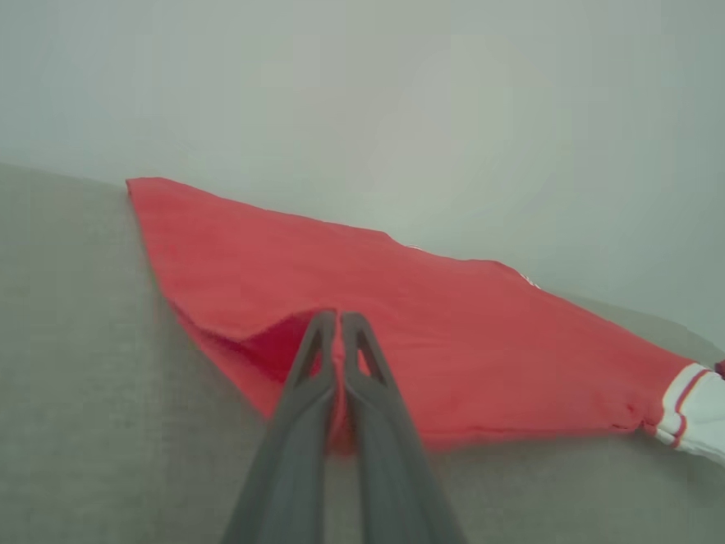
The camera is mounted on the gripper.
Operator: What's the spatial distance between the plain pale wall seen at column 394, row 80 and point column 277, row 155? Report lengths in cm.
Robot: 15 cm or so.
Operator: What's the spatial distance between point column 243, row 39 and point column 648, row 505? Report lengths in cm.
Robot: 49 cm or so.
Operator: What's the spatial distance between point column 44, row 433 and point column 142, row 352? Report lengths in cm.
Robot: 5 cm or so.
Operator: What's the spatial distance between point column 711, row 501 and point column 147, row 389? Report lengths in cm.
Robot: 35 cm or so.
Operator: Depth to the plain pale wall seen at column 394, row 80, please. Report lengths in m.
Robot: It's 0.44 m away.
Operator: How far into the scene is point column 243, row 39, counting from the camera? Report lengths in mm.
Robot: It's roughly 392 mm from the lens.
